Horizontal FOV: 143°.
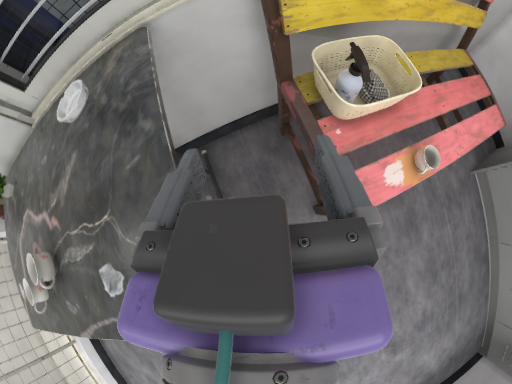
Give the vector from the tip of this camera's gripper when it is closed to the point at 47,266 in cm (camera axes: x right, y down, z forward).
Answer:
(-43.3, 18.2, 8.8)

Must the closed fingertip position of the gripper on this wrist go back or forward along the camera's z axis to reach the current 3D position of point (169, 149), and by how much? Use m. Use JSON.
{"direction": "forward", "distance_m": 0.101}

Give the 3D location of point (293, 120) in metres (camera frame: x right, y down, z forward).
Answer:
(0.196, -0.373, 1.012)

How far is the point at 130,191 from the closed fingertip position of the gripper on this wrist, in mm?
213

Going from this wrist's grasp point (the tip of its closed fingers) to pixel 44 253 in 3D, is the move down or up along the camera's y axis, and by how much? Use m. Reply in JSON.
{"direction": "down", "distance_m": 0.160}

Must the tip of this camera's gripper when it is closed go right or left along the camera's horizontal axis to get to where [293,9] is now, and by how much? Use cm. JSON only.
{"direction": "right", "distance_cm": 8.0}

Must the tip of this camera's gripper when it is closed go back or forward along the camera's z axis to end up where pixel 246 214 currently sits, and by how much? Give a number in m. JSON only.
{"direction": "back", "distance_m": 0.103}

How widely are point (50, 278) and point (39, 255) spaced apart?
2.14 inches

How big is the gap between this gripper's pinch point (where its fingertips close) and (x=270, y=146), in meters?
0.89

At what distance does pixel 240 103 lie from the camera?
82.1 cm

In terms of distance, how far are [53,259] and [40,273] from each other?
5.2 cm

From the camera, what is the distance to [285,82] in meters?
0.55

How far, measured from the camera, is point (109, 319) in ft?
0.82

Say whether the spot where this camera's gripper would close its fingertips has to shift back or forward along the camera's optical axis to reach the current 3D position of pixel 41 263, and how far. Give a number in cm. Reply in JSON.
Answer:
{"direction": "forward", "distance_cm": 7.6}

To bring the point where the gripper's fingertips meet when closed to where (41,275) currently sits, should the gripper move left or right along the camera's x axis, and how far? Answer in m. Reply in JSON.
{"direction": "left", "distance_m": 0.437}

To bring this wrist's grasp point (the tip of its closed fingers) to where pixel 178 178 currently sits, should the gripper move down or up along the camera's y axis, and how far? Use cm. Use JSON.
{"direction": "down", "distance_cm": 1.9}

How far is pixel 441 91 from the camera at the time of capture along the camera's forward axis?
18.71 inches

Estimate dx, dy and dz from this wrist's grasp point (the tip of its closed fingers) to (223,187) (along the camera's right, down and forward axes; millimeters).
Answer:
(-166, 5, 872)

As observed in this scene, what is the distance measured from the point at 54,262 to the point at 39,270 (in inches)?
1.90

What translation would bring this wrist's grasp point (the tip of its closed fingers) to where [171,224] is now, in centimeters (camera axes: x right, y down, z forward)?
(-4.5, 4.5, -5.6)
